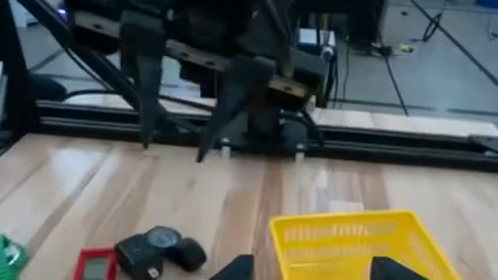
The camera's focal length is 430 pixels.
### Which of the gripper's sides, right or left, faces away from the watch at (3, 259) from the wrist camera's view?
Right

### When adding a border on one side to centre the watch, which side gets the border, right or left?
Left

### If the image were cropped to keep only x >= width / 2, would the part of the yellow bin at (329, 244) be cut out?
No

